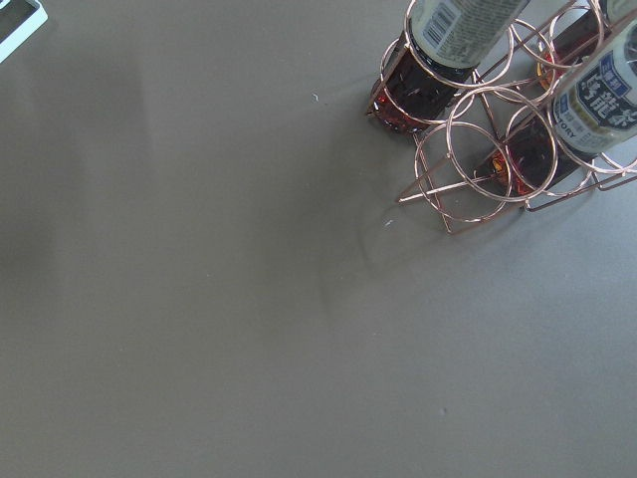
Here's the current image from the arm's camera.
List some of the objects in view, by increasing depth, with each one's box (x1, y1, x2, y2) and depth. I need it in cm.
1. dark glass bottle: [474, 20, 637, 195], 31.9 cm
2. dark glass bottle: [372, 0, 529, 133], 32.0 cm
3. white plastic object: [0, 0, 48, 63], 39.2 cm
4. dark glass bottle: [537, 0, 637, 89], 42.7 cm
5. copper wire rack: [366, 0, 637, 234], 45.3 cm

